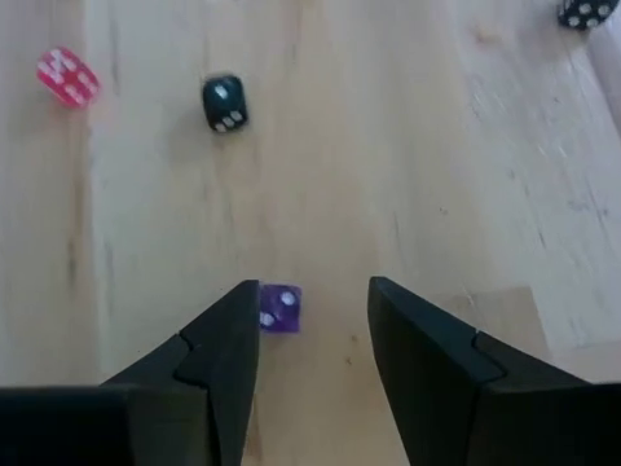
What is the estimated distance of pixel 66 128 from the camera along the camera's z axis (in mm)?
143

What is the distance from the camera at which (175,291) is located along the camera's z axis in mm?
130

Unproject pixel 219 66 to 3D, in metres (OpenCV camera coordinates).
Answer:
(-0.033, -0.060, 0.150)

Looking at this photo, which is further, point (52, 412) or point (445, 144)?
point (445, 144)

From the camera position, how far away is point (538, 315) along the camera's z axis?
130 mm

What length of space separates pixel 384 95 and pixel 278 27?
0.047 m

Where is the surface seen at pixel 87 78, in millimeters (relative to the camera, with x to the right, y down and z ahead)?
(-77, -54, 140)

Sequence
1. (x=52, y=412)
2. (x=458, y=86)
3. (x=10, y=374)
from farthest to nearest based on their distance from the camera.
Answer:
(x=458, y=86) > (x=10, y=374) > (x=52, y=412)

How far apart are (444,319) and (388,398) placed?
30 millimetres

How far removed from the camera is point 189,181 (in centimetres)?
13.9

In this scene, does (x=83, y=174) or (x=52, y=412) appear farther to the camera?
(x=83, y=174)

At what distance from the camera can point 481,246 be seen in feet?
0.443

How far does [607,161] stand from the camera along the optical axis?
143 millimetres

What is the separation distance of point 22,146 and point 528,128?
0.572 ft

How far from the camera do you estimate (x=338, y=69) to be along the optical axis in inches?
5.92

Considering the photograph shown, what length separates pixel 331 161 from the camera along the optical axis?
14.2 centimetres

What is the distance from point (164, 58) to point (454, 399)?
0.144m

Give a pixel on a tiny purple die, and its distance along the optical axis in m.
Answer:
[281, 308], 0.117 m
